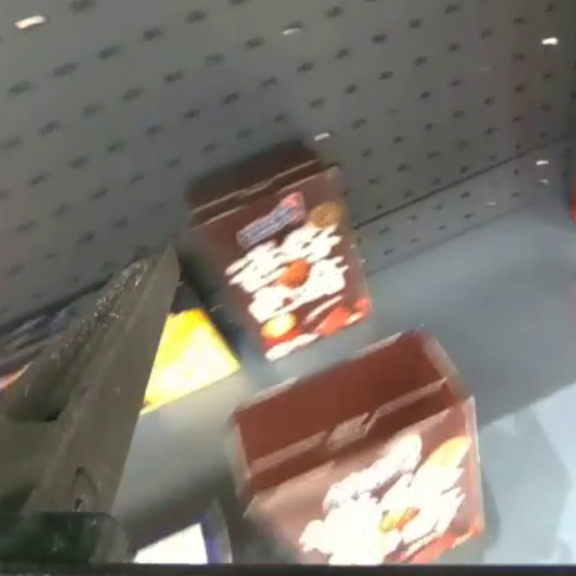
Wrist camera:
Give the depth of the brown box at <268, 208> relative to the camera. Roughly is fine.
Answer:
32 cm.
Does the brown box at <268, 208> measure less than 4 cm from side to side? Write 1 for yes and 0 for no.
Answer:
0
